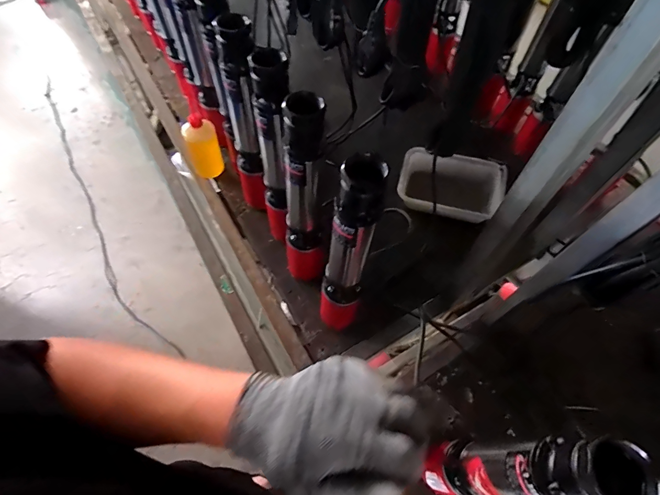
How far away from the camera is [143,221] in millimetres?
1877

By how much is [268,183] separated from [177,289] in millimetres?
1095

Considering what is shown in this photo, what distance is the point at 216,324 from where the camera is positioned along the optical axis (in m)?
1.606

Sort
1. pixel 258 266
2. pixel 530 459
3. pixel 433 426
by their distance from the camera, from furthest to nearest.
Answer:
pixel 258 266, pixel 433 426, pixel 530 459

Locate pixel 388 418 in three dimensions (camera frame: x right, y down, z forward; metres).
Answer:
(0.042, 0.122, 0.261)

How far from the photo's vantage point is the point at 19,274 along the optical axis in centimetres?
166.2

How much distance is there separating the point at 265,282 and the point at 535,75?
0.843 meters

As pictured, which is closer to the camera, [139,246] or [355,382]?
[355,382]

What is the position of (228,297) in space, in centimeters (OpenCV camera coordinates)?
(-22.7, 11.2, 82.2)

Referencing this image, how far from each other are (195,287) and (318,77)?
1034mm

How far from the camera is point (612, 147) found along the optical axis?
2.054ft

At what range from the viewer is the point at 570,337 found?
788 mm

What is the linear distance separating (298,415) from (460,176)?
85.5 cm

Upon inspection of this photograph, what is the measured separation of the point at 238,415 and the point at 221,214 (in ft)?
2.263

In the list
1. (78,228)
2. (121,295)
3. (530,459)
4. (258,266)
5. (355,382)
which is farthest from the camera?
(78,228)

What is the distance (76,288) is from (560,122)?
190.1 centimetres

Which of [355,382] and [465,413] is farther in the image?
[465,413]

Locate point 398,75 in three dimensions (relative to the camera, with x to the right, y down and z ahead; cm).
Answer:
(10.6, -26.8, 56.8)

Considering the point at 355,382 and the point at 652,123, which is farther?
the point at 652,123

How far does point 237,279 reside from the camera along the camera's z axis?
1.406m

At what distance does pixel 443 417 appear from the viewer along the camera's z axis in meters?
0.687

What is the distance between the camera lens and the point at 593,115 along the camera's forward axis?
369 millimetres

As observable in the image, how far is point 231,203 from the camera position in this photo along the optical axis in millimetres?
979
